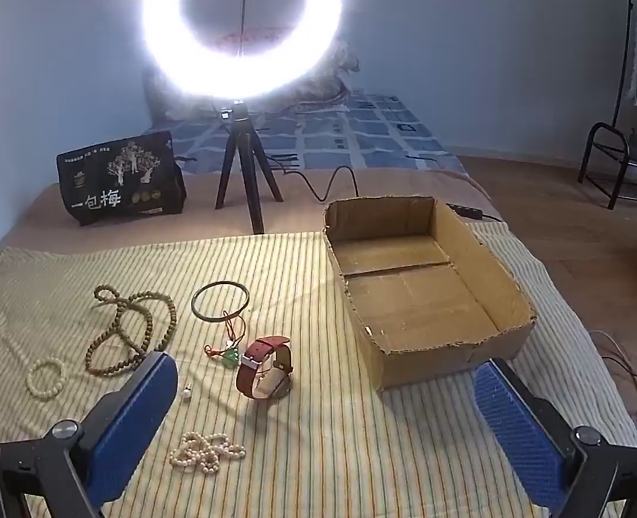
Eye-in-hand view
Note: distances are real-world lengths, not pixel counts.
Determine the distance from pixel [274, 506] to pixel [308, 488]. approx. 1.2 in
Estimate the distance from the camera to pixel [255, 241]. approx. 20.4 in
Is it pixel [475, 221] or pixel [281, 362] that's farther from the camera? pixel [475, 221]
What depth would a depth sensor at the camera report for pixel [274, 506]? approx. 8.9 in
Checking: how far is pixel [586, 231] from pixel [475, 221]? approx. 41.4 in
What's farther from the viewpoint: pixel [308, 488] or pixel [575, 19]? pixel [575, 19]
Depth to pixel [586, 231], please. approx. 46.8 in
